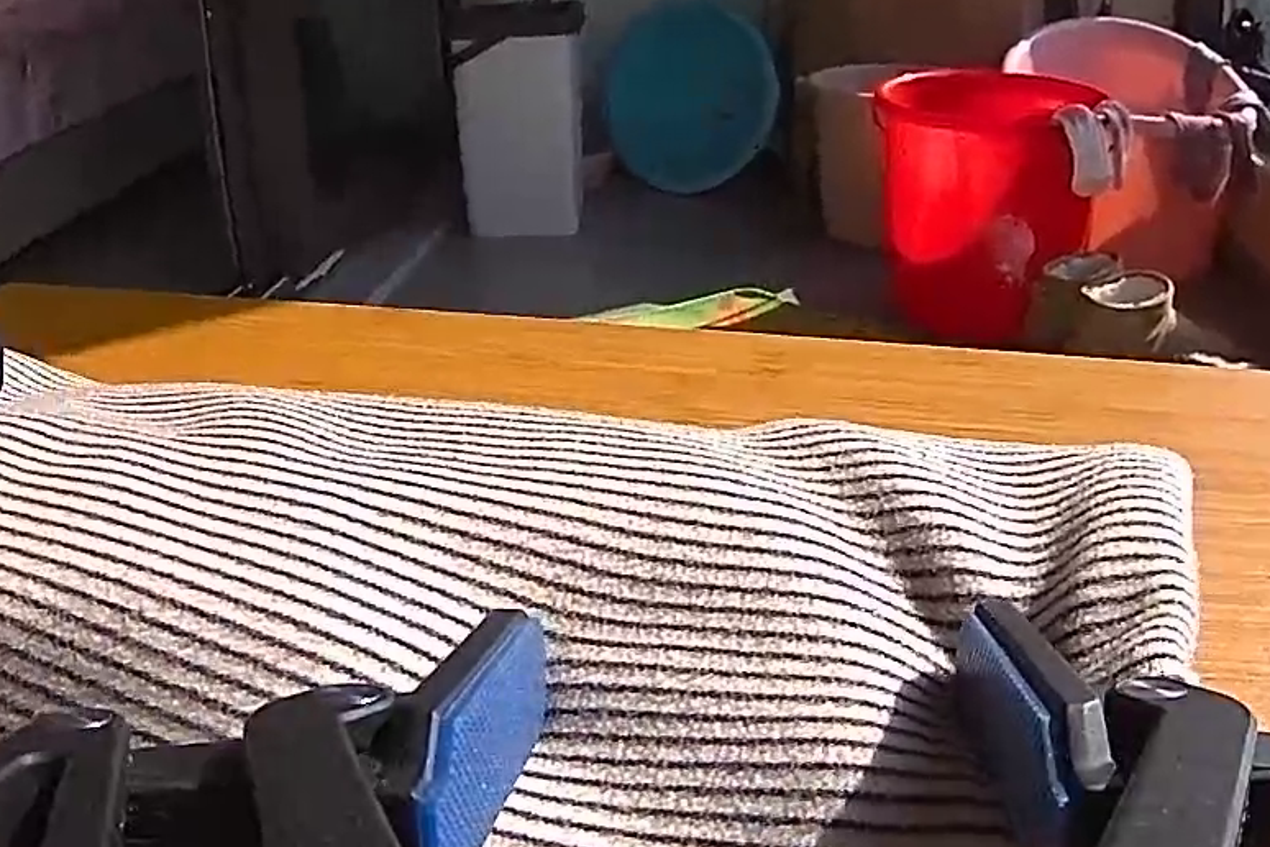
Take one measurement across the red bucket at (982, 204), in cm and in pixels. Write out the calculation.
True size ≈ 28.1 cm
Edges: (885, 206), (1090, 206)
Apparent size = 1090 - 885 = 205 px
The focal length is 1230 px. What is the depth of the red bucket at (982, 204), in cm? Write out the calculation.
Distance from the camera = focal length · true size / apparent size = 1230 · 28.1 / 205 = 168.6 cm
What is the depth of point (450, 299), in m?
1.835
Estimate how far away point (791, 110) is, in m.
2.319
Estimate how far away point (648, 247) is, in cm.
204.6
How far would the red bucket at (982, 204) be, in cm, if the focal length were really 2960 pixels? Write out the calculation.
Distance from the camera = focal length · true size / apparent size = 2960 · 28.1 / 205 = 405.7 cm
